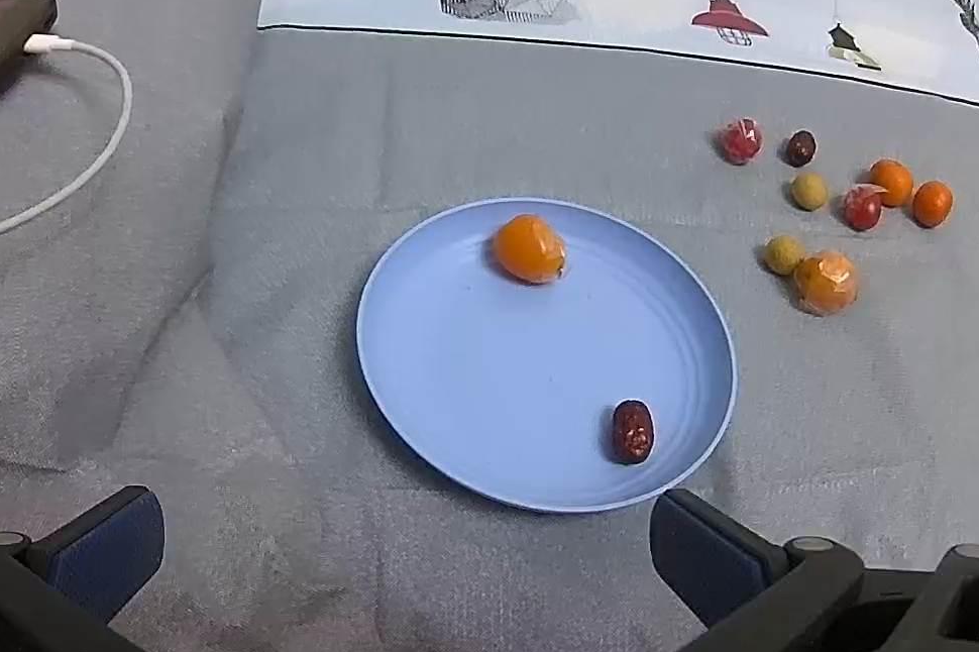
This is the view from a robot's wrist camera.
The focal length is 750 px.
Operator: Find the distance between the orange fruit near x=526, y=246 and the camera. In centimeters, please. Just the number.
Robot: 41.3
Operator: Find the distance between the speckled yellow fruit near x=784, y=251 and the camera. In centimeters, please. Just the number.
Robot: 44.1
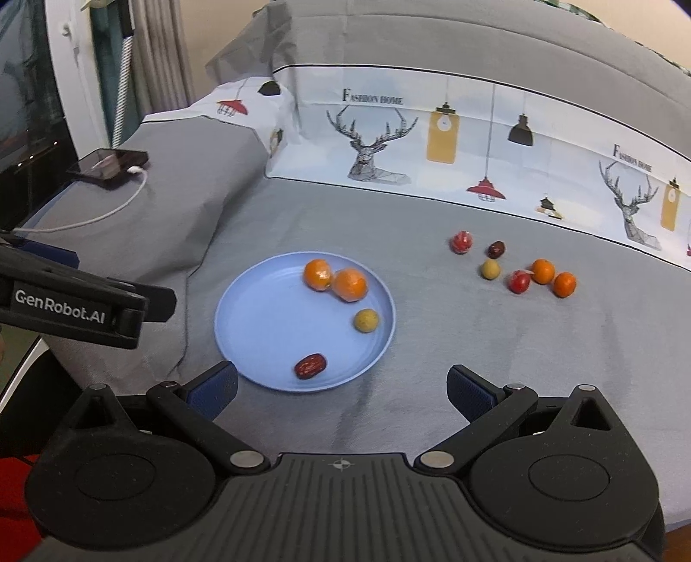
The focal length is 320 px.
Operator: Find the distance between the yellow-green fruit near x=366, y=320 and the camera. In centimeters, please. Just the number.
Robot: 34.9
Operator: Find the distance between the brown date near x=313, y=363 and the camera. In centimeters, please. Just the number.
Robot: 31.1
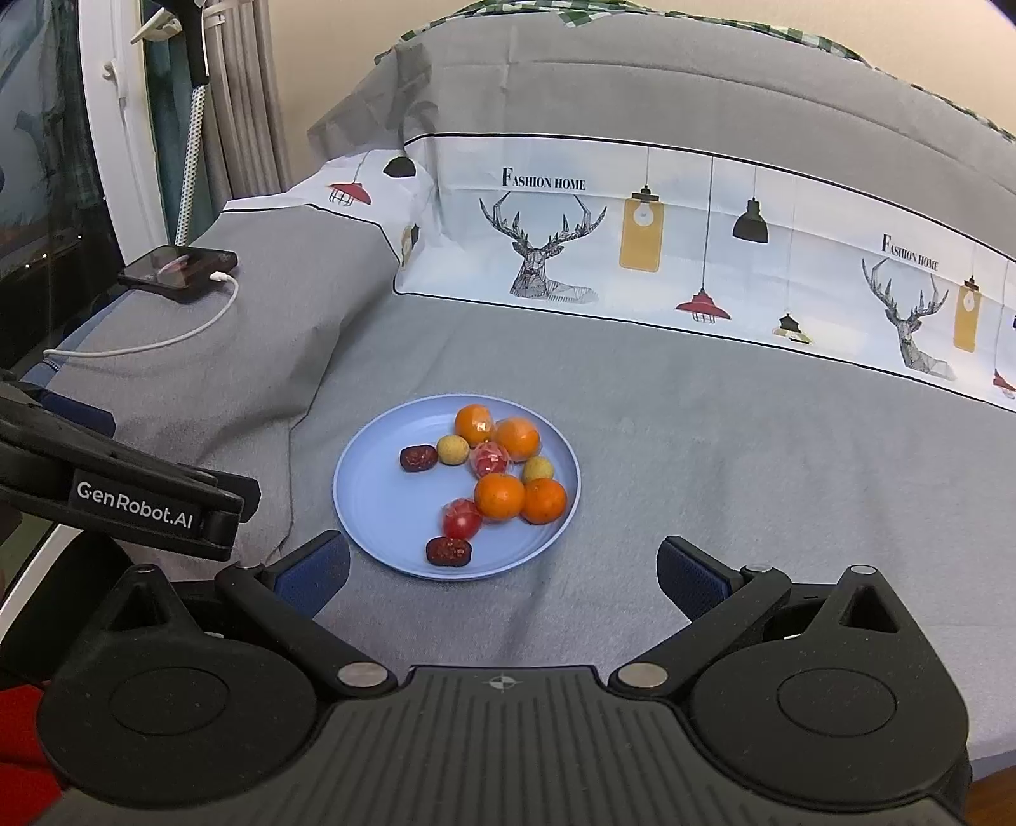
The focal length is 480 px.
Operator: Find the distance between the dark date near x=421, y=457 and the camera. In centimeters, please. Just the number.
Robot: 40.0
Operator: Find the distance between the phone near x=171, y=270 and the camera. In centimeters, please. Just the number.
Robot: 36.9
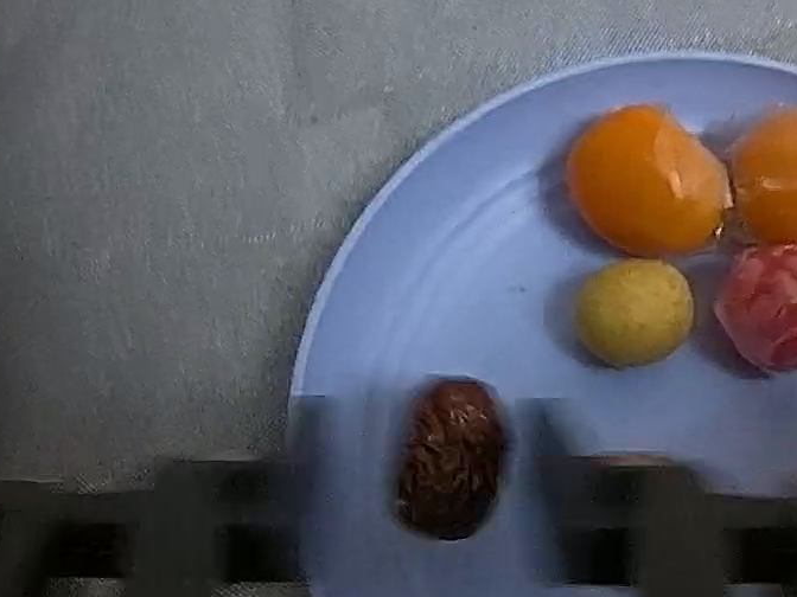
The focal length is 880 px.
Operator: Find the distance between the dark date and the camera. In centimeters, please. Just the number.
Robot: 14.1
Operator: Find the distance between the light blue plate and the camera. In centimeters, please. Just the number.
Robot: 22.0
